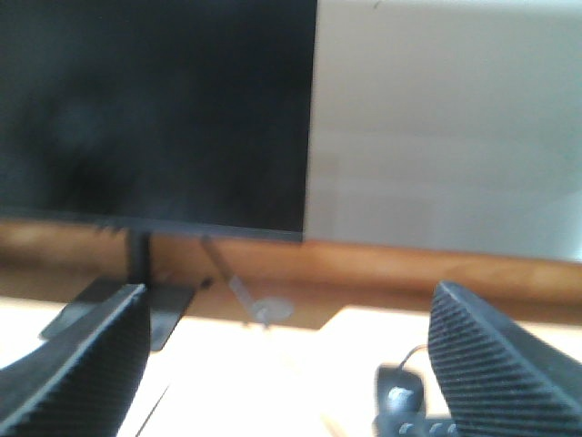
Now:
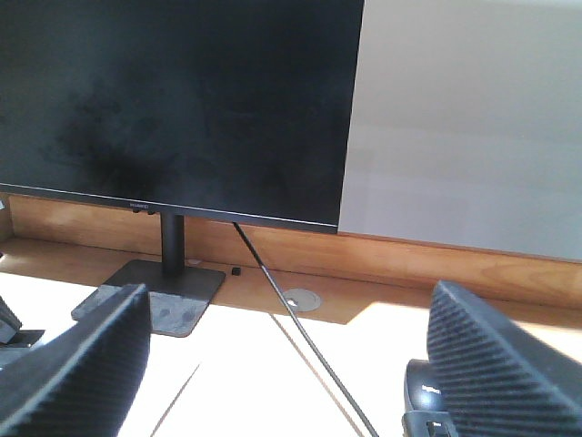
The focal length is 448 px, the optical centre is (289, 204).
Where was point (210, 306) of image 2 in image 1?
[182, 319]
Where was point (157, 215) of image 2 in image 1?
[123, 231]
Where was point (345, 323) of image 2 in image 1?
[317, 329]
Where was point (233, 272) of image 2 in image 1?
[203, 284]
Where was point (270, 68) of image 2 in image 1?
[231, 82]
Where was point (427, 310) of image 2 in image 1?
[396, 312]
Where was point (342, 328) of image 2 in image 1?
[314, 334]
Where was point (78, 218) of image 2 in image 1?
[41, 237]
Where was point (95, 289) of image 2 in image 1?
[61, 309]
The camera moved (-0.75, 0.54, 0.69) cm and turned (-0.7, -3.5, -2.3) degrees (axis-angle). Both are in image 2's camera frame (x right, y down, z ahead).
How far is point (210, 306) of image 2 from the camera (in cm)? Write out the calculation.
In image 1: (182, 319)
Lens distortion: small
Without the rotation = (182, 319) rotated by (0.7, 3.5, 2.3) degrees = (206, 308)
Disparity in x = 206 − 210 = -4 px, too small to triangulate
Estimated depth ≈ 68.3 cm
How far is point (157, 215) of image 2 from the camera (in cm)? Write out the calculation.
In image 1: (123, 231)
Lens distortion: small
Without the rotation = (123, 231) rotated by (0.7, 3.5, 2.3) degrees = (153, 219)
Disparity in x = 153 − 157 = -4 px, too small to triangulate
Estimated depth ≈ 80.9 cm
